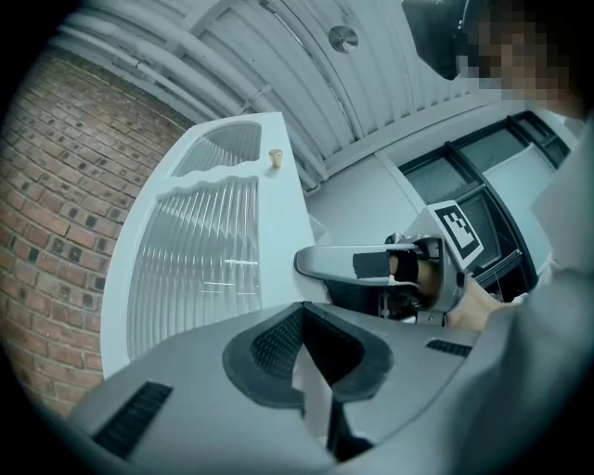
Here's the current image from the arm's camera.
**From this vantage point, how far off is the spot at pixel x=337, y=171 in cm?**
approximately 156 cm

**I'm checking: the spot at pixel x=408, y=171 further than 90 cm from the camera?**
yes

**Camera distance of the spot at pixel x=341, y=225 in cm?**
approximately 139 cm

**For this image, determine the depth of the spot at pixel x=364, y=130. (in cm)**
approximately 133 cm

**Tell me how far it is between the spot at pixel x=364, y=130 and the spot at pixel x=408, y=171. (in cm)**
approximately 81 cm

